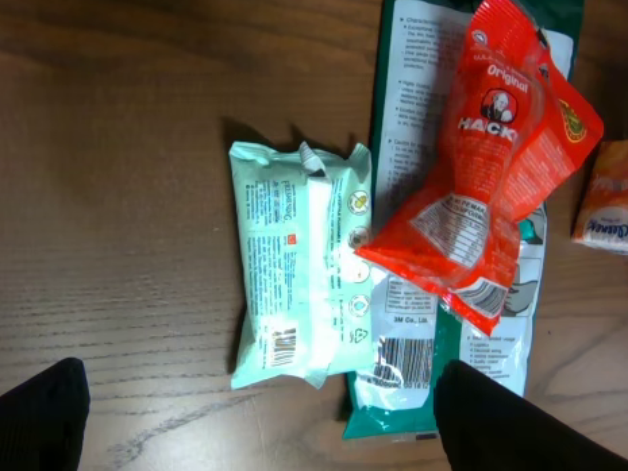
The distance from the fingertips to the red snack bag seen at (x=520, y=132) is 19.2 cm.
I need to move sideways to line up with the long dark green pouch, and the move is 9.9 cm right.
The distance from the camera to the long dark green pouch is 26.4 cm.
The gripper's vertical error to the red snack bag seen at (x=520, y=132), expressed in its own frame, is 2.1 cm up.
